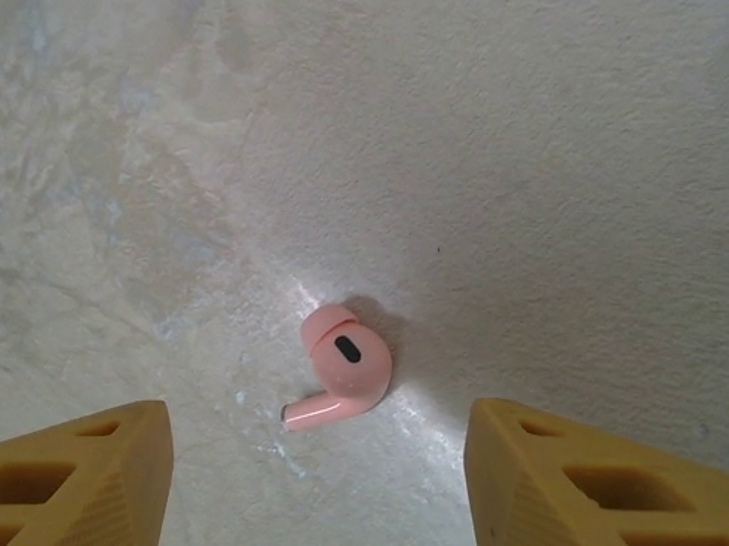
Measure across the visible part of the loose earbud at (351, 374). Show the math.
Actual span ~ 1.6 cm
Edge pixels: (312, 366), (389, 383)
Apparent span = sqrt((389 - 312)**2 + (383 - 366)**2) = 79 px
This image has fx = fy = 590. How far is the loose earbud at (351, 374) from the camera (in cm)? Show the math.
Distance = focal length * actual span / apparent span = 590 * 1.6 / 79 = 11.9 cm
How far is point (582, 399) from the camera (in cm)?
10.4
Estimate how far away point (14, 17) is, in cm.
19.3
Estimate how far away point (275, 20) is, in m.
0.14
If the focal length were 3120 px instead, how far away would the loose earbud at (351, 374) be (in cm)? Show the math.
Distance = focal length * actual span / apparent span = 3120 * 1.6 / 79 = 63.2 cm
